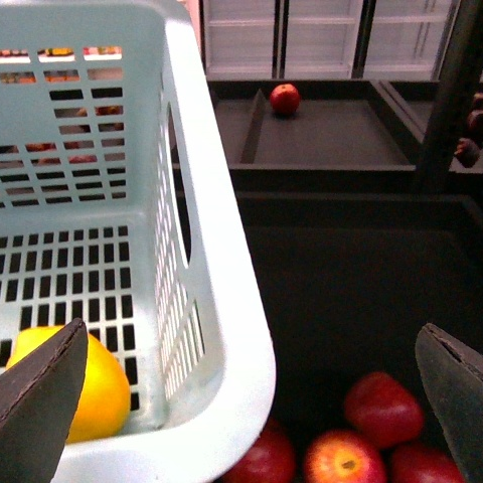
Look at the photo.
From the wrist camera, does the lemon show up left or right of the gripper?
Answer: Hmm, left.
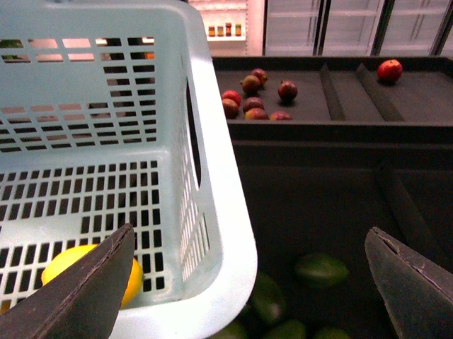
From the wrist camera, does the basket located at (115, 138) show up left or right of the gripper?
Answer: Hmm, left.
